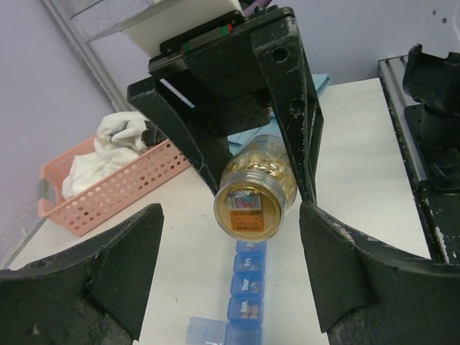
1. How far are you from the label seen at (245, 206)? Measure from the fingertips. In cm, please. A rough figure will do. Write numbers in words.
One centimetre
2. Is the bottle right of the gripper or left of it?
Right
